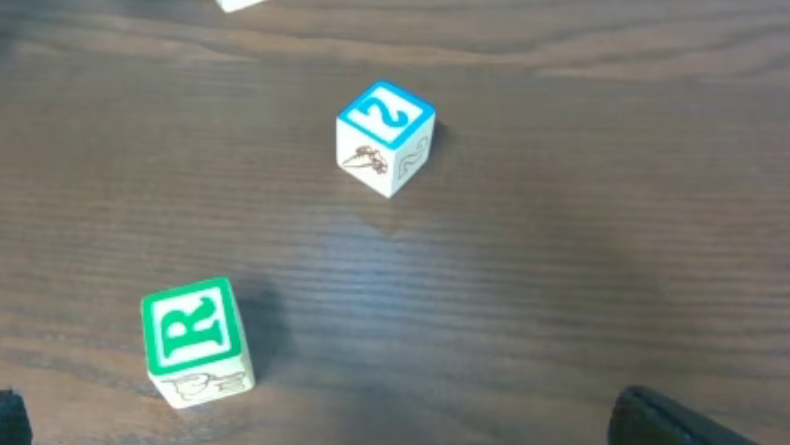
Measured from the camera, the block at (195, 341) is 0.19 metres away.
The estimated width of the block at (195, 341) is 0.03 metres.
